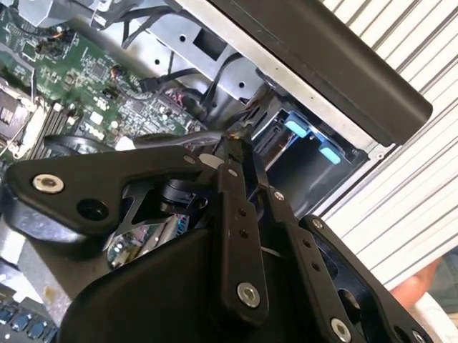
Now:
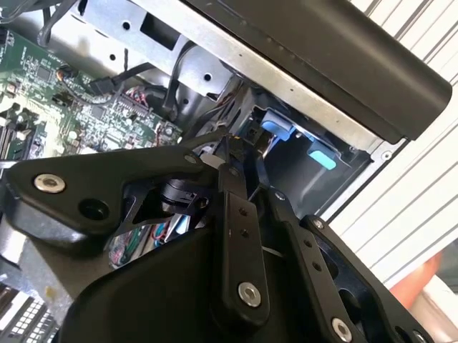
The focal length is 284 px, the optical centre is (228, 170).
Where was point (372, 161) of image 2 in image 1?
[369, 159]
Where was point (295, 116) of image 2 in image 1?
[311, 118]
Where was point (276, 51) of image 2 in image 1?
[302, 67]
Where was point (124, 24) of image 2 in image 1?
[181, 37]
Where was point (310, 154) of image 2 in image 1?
[321, 150]
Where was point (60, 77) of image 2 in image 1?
[113, 74]
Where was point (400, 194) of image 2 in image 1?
[396, 206]
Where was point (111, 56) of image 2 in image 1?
[156, 60]
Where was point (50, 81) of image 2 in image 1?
[102, 77]
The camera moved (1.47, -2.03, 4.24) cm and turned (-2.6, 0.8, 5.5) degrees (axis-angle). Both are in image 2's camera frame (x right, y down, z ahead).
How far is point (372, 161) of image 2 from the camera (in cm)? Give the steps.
Same point in image 1: (369, 159)
Lens distortion: small
Without the rotation = (369, 159) rotated by (2.6, -0.8, -5.5) degrees = (362, 133)
Parallax in y = 133 − 161 = -28 px
Pixels from centre = 133 − 170 = -37 px
Depth = (focal length × move down − pixels from centre × move ahead) ÷ parallax = (284 × (-2.03) − (-37) × 4.24) ÷ (-28) = (-576.52 − (-156.88)) ÷ (-28) = -419.64 ÷ (-28) = 15.0 cm
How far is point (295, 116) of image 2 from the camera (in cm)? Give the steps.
Same point in image 1: (311, 118)
Lens distortion: small
Without the rotation = (311, 118) rotated by (2.6, -0.8, -5.5) degrees = (302, 97)
Parallax in y = 97 − 116 = -19 px
Pixels from centre = 97 − 170 = -73 px
Depth = (focal length × move down − pixels from centre × move ahead) ÷ parallax = (284 × (-2.03) − (-73) × 4.24) ÷ (-19) = (-576.52 − (-309.52)) ÷ (-19) = -267 ÷ (-19) = 14.1 cm
